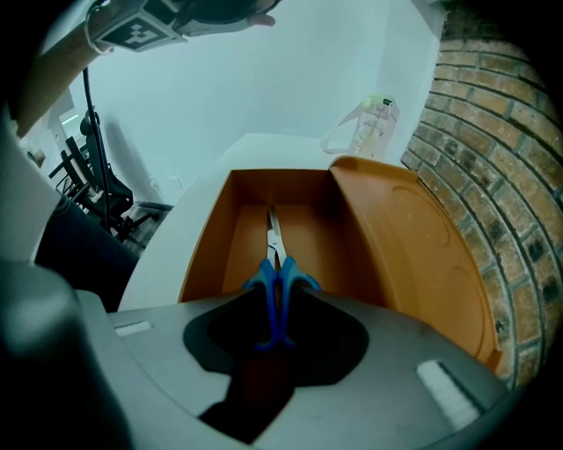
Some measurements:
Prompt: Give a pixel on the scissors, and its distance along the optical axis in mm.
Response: <275, 256>, 131 millimeters

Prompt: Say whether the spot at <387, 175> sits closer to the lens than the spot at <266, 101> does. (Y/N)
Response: Y

